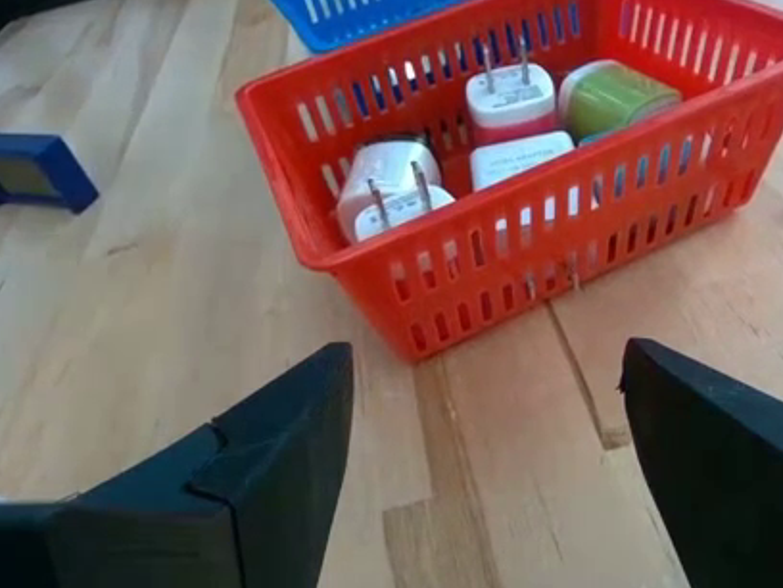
With pixel x growing to the right, is the gripper's x-coordinate larger or smaller than the blue charger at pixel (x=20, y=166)'s in the camera image? Larger.
If the camera had to face the blue charger squarely, which way would it rotate, right or left? Left.
